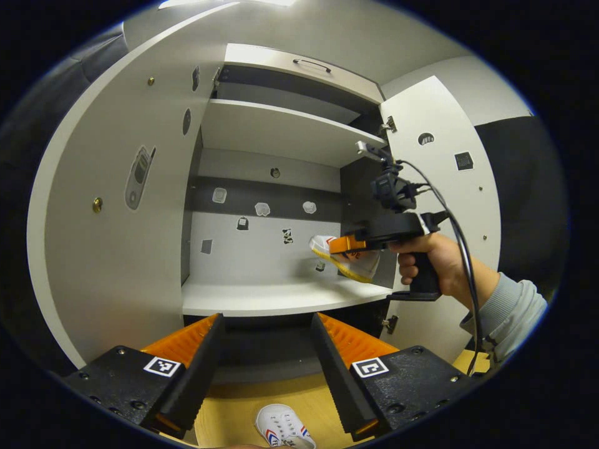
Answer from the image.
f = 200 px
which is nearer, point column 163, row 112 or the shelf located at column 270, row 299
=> Point column 163, row 112.
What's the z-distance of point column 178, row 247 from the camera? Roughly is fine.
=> 9 in.
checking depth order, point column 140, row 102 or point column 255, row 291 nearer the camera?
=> Point column 140, row 102.
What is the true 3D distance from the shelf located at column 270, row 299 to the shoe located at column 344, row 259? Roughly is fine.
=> 6 in.
